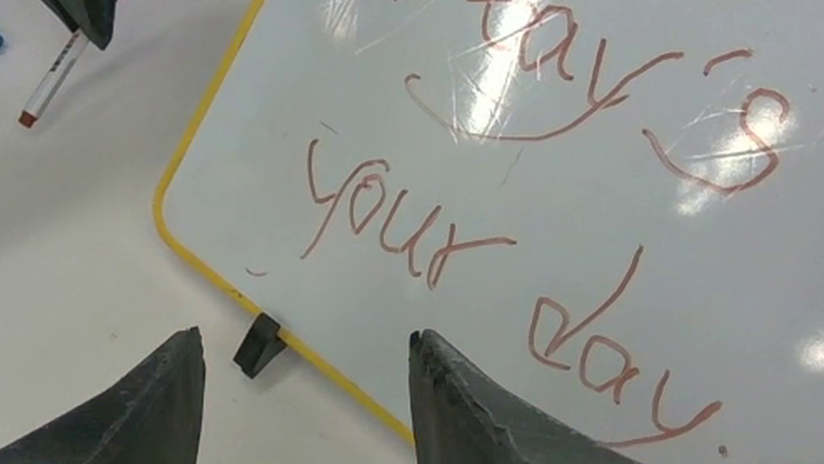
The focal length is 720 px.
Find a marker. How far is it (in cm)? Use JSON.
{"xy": [74, 50], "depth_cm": 45.5}
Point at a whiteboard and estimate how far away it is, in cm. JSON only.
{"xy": [604, 134], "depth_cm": 30.7}
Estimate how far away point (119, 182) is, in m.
0.459
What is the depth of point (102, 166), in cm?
46.5
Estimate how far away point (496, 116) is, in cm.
32.5
